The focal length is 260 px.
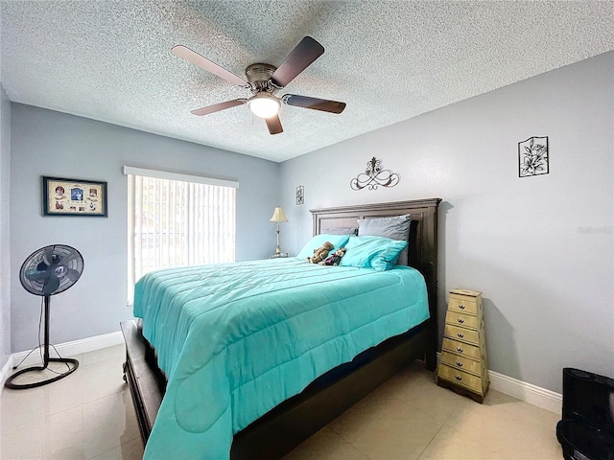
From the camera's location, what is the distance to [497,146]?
85.7 inches

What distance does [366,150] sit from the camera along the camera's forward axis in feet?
10.6

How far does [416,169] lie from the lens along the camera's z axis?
2729 millimetres

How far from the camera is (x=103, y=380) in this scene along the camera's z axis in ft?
7.28

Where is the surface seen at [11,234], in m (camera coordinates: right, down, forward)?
(-2.79, 0.04, 2.42)

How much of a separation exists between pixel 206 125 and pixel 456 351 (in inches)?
131

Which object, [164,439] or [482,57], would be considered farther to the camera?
[482,57]

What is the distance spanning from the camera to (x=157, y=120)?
9.25 ft

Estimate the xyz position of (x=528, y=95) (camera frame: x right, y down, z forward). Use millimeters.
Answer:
(1746, -1064, 2023)

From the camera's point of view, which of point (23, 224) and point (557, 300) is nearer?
point (557, 300)

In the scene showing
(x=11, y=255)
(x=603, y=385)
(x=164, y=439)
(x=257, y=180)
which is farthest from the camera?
(x=257, y=180)

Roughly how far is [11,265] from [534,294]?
458 centimetres

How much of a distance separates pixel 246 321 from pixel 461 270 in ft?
6.89

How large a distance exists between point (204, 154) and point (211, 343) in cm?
325

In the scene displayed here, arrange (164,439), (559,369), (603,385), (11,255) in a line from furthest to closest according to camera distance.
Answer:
(11,255), (559,369), (603,385), (164,439)

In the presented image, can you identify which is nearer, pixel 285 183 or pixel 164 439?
pixel 164 439

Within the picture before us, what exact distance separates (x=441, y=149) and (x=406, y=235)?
0.93m

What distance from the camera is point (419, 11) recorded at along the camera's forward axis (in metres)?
1.40

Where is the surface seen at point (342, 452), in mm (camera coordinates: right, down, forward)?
(203, 1290, 1482)

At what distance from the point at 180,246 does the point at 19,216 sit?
1510mm

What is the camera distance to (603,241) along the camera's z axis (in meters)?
1.71

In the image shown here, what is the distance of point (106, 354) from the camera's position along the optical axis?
2.72 m

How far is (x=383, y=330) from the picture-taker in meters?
1.76
